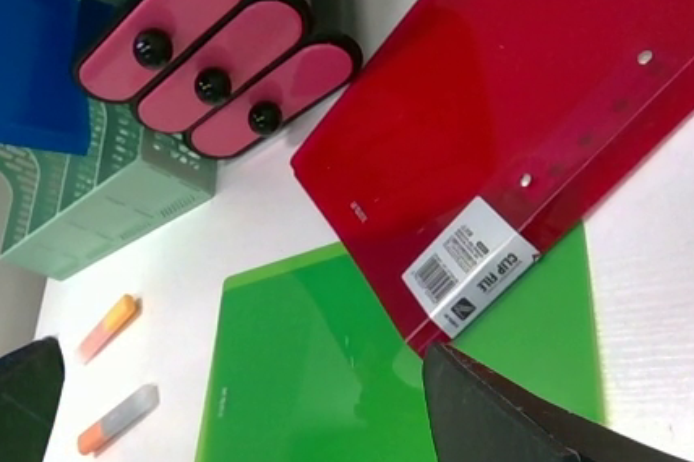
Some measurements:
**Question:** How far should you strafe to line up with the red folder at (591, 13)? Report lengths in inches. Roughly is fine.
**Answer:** right: 8

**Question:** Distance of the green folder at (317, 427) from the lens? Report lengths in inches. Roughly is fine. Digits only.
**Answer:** 17

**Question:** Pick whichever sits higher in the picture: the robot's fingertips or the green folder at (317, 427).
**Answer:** the robot's fingertips

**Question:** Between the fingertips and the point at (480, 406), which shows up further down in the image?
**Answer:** the point at (480, 406)

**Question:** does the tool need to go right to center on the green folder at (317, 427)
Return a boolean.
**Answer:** true

